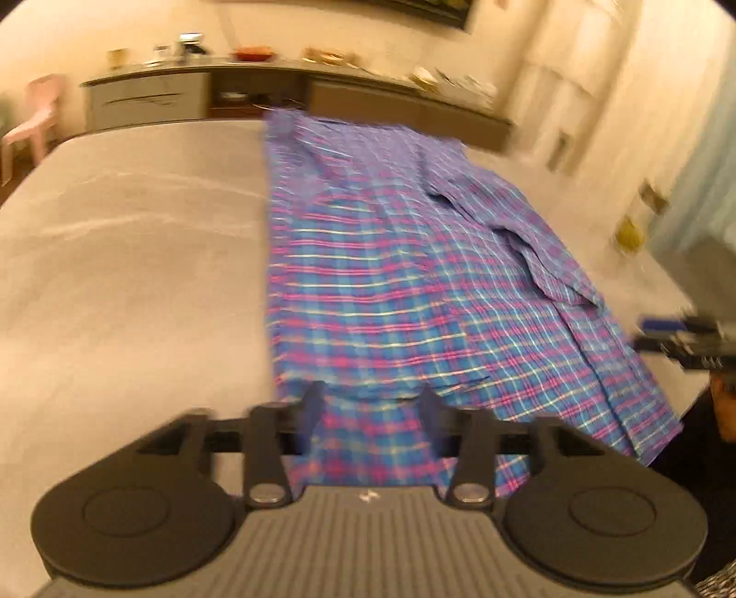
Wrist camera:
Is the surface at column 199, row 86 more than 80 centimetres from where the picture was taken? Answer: yes
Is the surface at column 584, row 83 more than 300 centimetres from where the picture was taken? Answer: no
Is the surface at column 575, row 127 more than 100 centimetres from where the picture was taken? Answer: yes
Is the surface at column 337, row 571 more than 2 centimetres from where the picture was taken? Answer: yes
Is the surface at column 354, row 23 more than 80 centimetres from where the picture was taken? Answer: yes
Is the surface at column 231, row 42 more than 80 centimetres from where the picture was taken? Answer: yes
